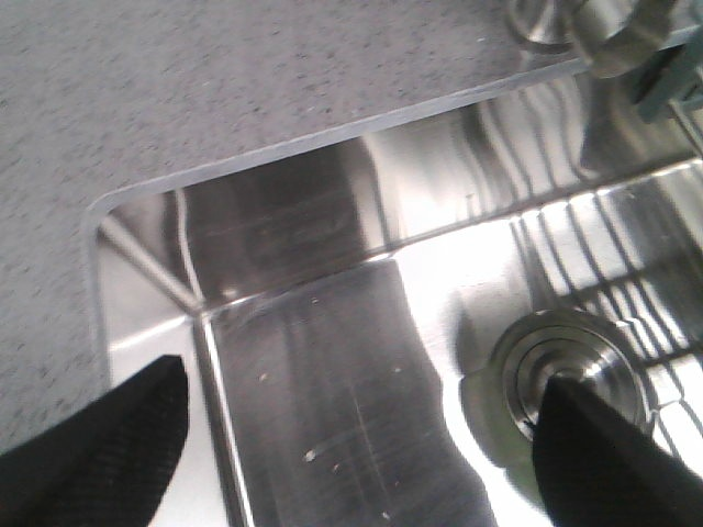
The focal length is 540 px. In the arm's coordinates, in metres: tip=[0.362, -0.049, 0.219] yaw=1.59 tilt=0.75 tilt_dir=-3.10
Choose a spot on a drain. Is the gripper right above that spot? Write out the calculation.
Drain: pixel (575, 345)
Going straight down, the gripper lands at: (338, 429)
Gap right in the image ≈ 0.211 m
Gap up in the image ≈ 0.073 m
Image right, in the arm's axes = (cos(yaw), sin(yaw)) = (cos(1.59), sin(1.59)) = (-0.019, 1.000)
Image up, in the arm's axes = (-sin(yaw), cos(yaw)) = (-1.000, -0.019)
Move = gap right · image right + gap up · image up = 0.211 · (-0.019, 1.000) + 0.073 · (-1.000, -0.019) = (-0.077, 0.210) m
New position = tip + move = (0.362, -0.049) + (-0.077, 0.210) = (0.285, 0.161) m
Distance to move = √((-0.077)² + 0.210²) = 0.224 m
Lined up (within 0.02 m)? 0.224 ≥ 0.02, so no
